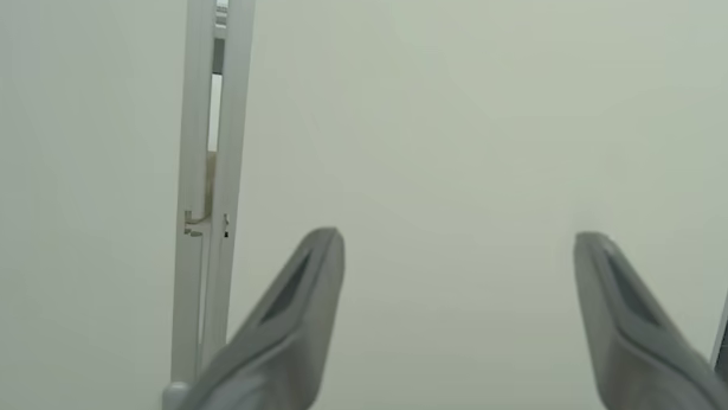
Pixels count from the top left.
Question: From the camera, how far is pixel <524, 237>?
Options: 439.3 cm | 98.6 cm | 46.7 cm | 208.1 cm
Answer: 98.6 cm

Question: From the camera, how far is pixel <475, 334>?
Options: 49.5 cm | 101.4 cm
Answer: 101.4 cm

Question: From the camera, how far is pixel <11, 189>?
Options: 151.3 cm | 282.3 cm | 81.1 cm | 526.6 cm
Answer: 81.1 cm

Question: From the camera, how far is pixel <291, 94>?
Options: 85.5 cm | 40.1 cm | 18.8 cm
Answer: 85.5 cm

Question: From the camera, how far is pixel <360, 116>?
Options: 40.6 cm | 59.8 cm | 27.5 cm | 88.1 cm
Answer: 88.1 cm

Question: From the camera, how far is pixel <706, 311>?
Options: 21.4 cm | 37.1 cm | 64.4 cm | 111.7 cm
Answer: 111.7 cm

